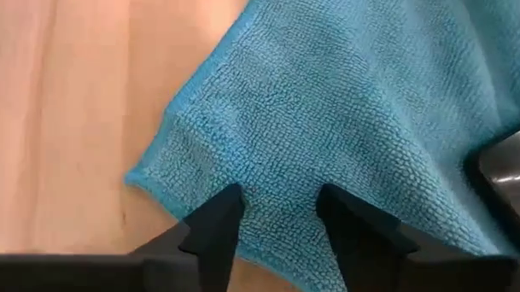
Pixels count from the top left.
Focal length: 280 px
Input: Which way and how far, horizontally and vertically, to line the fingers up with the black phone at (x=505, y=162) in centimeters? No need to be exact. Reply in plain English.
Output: Needs 8 cm to the right and 1 cm up to point at the black phone at (x=505, y=162).
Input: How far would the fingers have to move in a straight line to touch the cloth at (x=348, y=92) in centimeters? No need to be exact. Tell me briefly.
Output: Estimated at 5 cm.
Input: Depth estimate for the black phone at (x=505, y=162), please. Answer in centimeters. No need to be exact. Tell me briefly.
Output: It's about 11 cm away.
